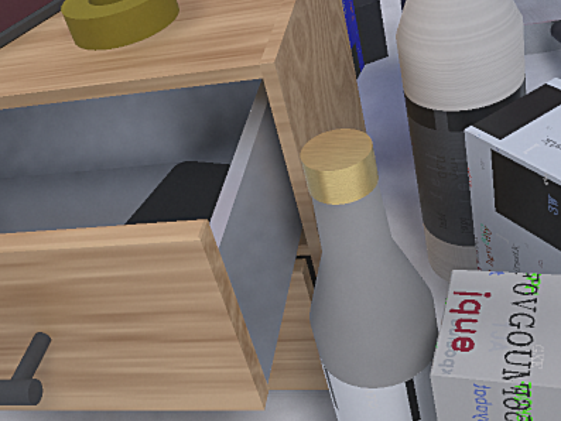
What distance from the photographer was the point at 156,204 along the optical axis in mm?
491

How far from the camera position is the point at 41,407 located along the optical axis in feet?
1.266

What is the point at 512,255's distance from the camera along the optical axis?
41.1cm

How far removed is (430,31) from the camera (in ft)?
1.476

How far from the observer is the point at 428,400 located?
0.382 meters

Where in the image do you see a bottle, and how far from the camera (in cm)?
(373, 332), 34.8 cm

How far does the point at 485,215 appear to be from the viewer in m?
0.415

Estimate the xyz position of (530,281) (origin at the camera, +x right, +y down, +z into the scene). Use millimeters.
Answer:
(112, 32, 349)

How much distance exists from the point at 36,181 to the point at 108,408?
0.238 metres

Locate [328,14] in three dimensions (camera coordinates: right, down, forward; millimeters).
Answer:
(31, -128, 511)

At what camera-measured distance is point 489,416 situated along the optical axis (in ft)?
1.075

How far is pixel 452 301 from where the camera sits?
35.0cm
